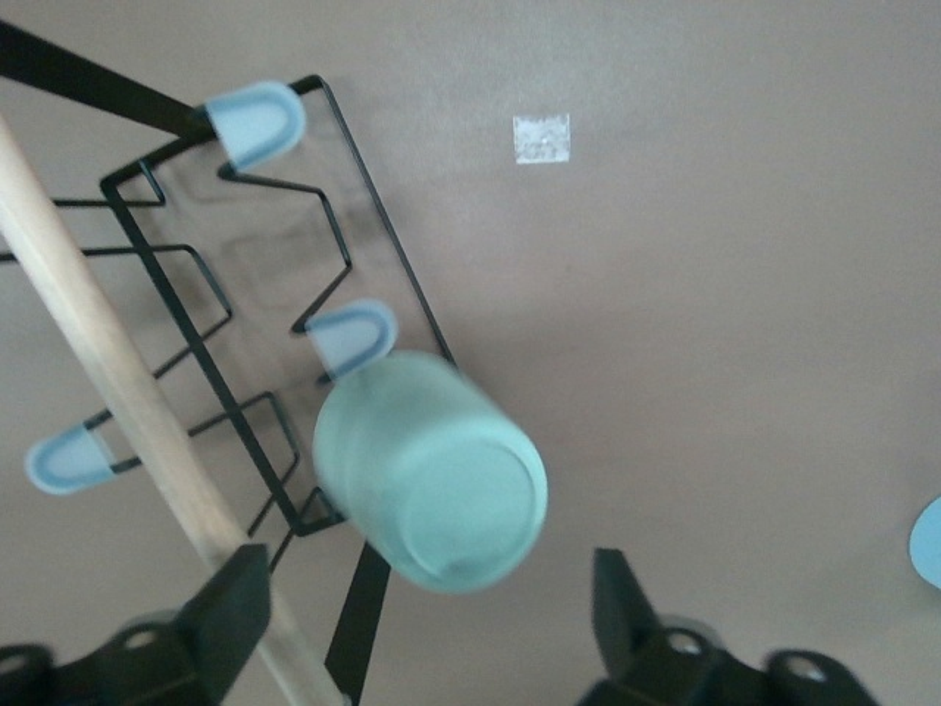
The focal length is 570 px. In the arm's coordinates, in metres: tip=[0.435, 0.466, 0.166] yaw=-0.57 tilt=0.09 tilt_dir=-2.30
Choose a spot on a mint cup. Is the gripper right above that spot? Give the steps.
Mint cup: pixel (430, 474)
Where the gripper would land: (439, 540)
Gap right in the picture ≈ -0.002 m
Gap up in the picture ≈ 0.020 m
Picture right, in the arm's axes = (cos(yaw), sin(yaw)) = (cos(-0.57), sin(-0.57)) = (0.842, -0.540)
Picture up, in the arm's axes = (-sin(yaw), cos(yaw)) = (0.540, 0.842)
Move = gap right × picture right + gap up × picture up = -0.002 × (0.842, -0.540) + 0.020 × (0.540, 0.842) = (0.009, 0.018) m
Target = tip + move = (0.435, 0.466) + (0.009, 0.018) = (0.444, 0.484) m
Length of the move = √(0.009² + 0.018²) = 0.02012 m
Lined up (within 0.02 m)? 0.02012 ≥ 0.02, so no
